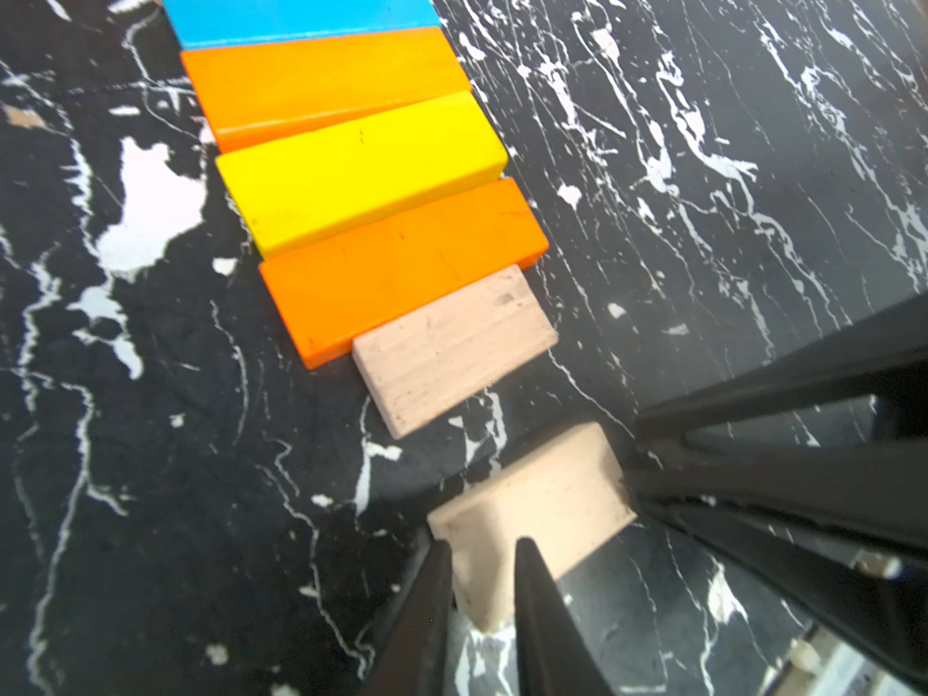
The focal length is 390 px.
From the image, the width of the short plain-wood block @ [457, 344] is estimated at 3 cm.
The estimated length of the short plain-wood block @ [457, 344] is 6 cm.
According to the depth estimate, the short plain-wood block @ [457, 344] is 12 cm from the camera.
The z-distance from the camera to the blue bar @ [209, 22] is 12 cm.
